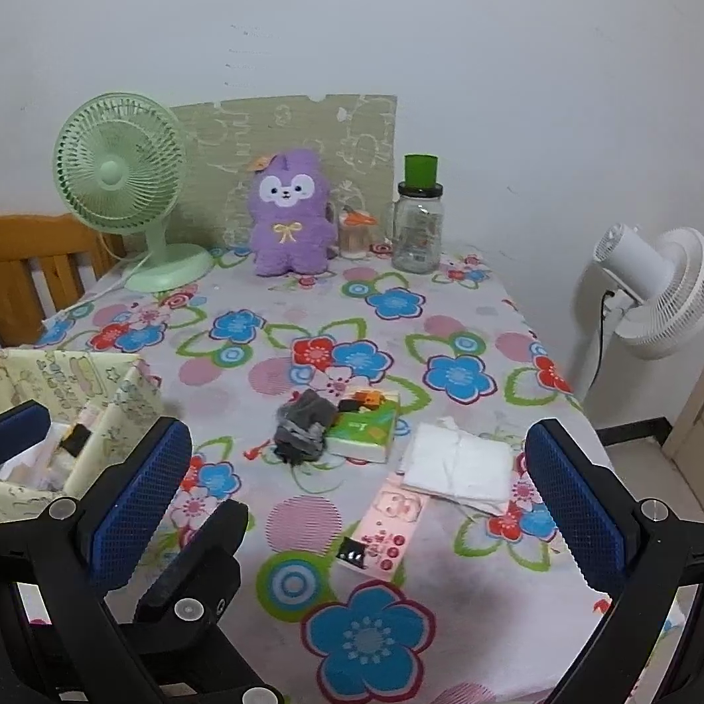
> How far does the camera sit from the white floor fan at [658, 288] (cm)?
about 62.2 centimetres
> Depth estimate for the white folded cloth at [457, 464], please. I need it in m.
about 0.296 metres
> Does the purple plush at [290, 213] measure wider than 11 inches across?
no
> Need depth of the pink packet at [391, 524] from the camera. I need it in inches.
about 10.5 inches
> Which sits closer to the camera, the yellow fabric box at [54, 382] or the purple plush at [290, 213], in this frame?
the yellow fabric box
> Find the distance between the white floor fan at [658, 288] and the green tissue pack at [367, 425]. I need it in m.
about 0.646 metres
